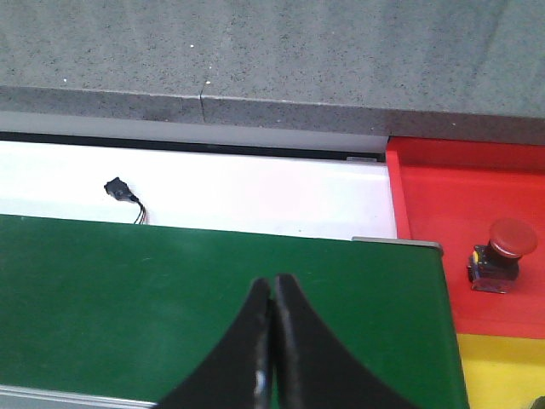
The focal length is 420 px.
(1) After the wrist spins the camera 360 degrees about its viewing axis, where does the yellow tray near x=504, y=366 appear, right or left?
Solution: right
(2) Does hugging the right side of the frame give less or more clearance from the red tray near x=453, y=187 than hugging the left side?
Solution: less
